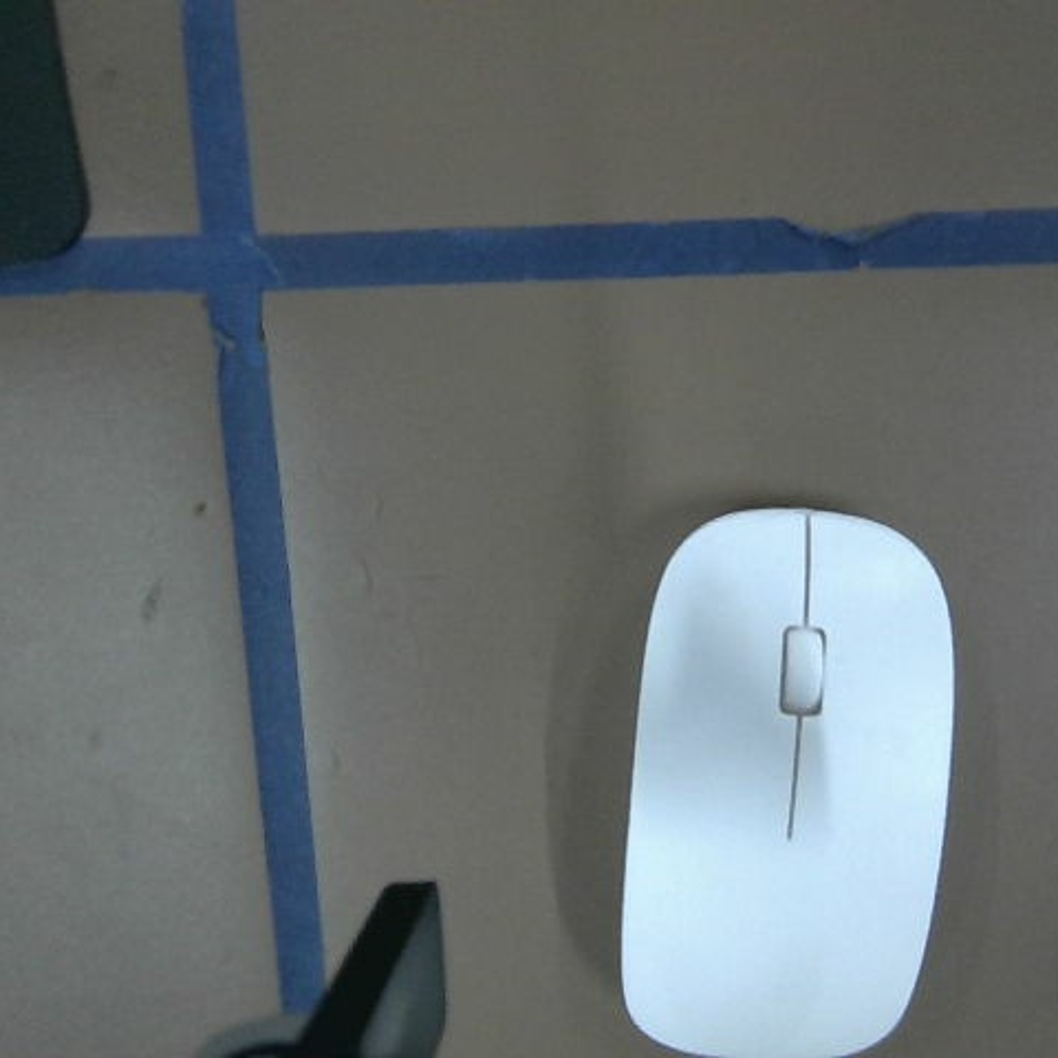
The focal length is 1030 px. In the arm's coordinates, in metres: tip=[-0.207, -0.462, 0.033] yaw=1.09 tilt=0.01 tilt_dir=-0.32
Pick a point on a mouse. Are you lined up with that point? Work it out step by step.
Mouse: pixel (794, 706)
Spot straight below the gripper: (734, 824)
Gap right in the picture: about 0.011 m
Gap up in the picture: about 0.023 m
Picture right, in the arm's axes = (cos(yaw), sin(yaw)) = (cos(1.09), sin(1.09)) = (0.462, 0.887)
Picture up, in the arm's axes = (-sin(yaw), cos(yaw)) = (-0.887, 0.462)
Move = gap right * picture right + gap up * picture up = 0.011 * (0.462, 0.887) + 0.023 * (-0.887, 0.462) = (-0.015, 0.020) m
New position = tip + move = (-0.207, -0.462) + (-0.015, 0.020) = (-0.222, -0.442) m
Distance to move = sqrt((-0.015)^2 + 0.020^2) = 0.025 m
Lined up (within 0.02 m)? 0.025 >= 0.02, so no
